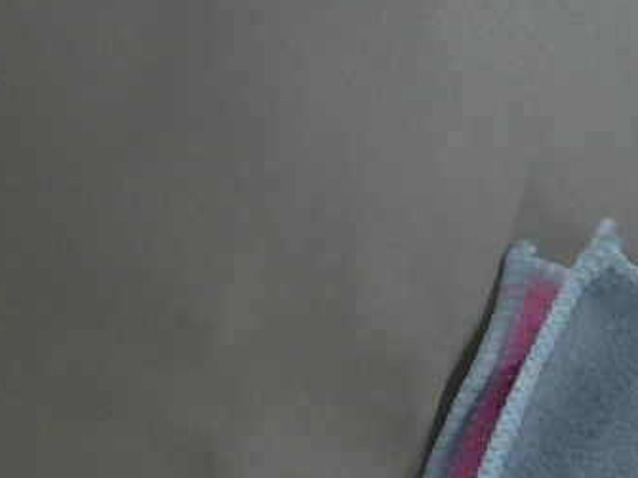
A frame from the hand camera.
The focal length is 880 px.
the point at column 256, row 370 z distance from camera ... 0.19 m
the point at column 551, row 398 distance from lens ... 0.21 m
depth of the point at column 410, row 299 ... 0.20 m
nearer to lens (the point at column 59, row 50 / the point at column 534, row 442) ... the point at column 59, row 50
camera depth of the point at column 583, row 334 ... 0.21 m
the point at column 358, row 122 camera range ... 0.20 m
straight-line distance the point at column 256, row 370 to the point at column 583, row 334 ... 0.08 m
